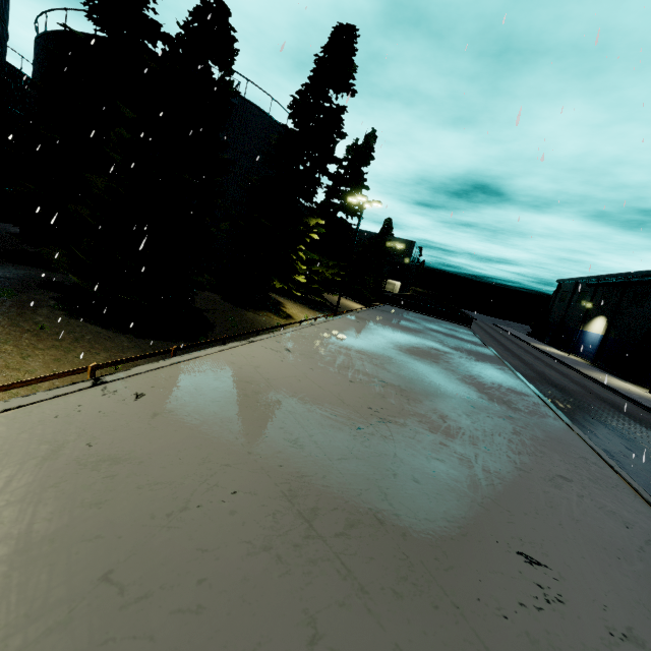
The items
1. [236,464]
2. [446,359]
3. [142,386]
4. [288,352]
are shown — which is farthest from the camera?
[446,359]

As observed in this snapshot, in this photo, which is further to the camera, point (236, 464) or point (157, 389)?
point (157, 389)

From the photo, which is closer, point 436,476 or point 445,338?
point 436,476

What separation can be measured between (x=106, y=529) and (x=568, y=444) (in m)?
2.39

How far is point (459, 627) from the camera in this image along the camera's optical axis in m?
0.72

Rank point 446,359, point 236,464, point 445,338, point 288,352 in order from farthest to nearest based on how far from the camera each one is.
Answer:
point 445,338 > point 446,359 > point 288,352 > point 236,464

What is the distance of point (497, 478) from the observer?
1.39 meters

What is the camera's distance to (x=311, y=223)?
22.3 metres

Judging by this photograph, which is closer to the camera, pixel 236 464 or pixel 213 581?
pixel 213 581

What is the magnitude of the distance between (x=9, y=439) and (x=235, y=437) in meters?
0.63

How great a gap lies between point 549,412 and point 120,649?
9.83 feet

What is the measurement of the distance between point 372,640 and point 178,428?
849 mm

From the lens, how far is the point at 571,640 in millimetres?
754

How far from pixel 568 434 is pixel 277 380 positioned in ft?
6.51

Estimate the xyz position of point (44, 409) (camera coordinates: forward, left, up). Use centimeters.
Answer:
(108, 94, -28)

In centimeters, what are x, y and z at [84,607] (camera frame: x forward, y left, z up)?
(58, 43, -50)

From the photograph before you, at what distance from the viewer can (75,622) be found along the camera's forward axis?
558mm

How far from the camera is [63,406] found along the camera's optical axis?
1126 mm

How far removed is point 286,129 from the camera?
64.3ft

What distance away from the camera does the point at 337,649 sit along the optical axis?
0.62 meters

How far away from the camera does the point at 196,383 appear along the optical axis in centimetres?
155

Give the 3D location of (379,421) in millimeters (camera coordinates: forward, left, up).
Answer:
(1649, -276, -487)

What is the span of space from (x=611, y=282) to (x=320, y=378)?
72365 mm
